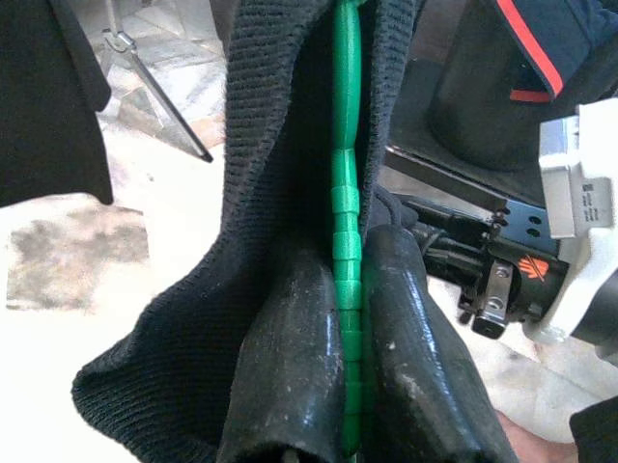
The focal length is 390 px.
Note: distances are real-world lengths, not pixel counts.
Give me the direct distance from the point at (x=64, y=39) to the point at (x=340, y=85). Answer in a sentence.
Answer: The real-world distance between the point at (x=64, y=39) and the point at (x=340, y=85) is approximately 58.0cm.
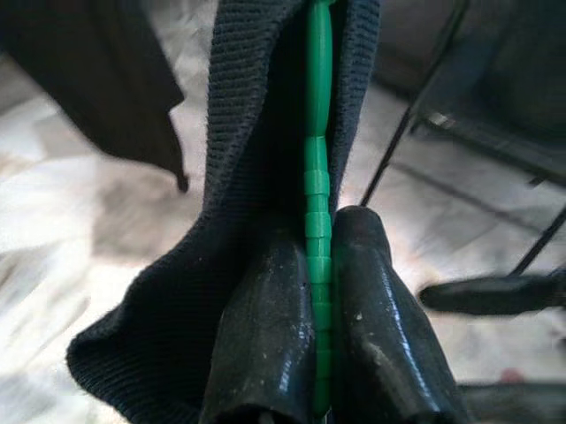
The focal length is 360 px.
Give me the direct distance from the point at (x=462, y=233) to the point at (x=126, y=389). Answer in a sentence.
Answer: The real-world distance between the point at (x=462, y=233) and the point at (x=126, y=389) is approximately 99.7cm.
